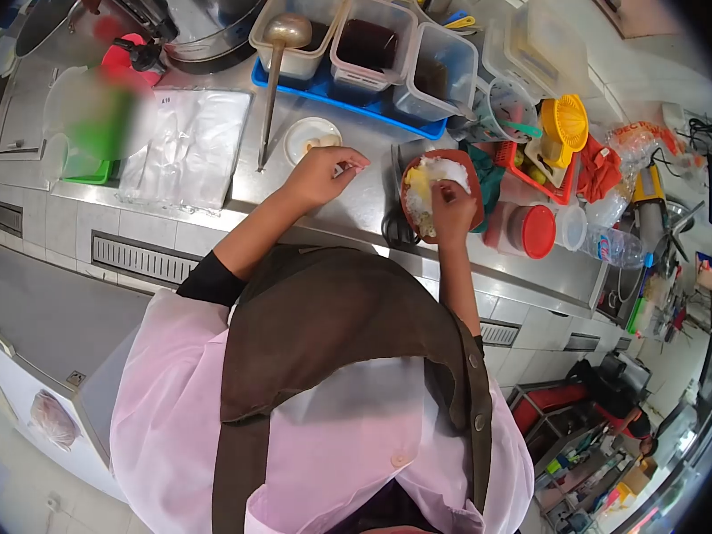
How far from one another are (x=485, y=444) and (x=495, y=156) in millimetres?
573

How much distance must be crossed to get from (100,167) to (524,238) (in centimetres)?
87.1

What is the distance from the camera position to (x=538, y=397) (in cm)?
184.3

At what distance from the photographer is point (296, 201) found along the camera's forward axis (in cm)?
32.4

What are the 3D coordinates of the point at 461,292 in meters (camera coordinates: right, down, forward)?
(0.159, 0.037, 0.392)

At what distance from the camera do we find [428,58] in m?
0.42

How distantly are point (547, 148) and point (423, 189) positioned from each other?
335 mm

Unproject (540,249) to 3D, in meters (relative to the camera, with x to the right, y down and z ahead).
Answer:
(0.383, -0.037, 0.474)

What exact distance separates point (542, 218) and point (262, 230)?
520 millimetres

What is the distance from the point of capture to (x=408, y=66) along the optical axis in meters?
0.29

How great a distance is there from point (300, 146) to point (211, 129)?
0.17 metres

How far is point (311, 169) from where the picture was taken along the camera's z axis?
32.2 centimetres

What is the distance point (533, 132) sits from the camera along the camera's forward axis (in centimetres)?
36.4

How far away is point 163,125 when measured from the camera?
1.219 feet

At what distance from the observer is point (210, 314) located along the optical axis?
0.26 meters

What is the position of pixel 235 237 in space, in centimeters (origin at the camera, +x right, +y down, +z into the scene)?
(-15.0, -3.8, 31.9)

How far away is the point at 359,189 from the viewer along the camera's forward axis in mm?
506
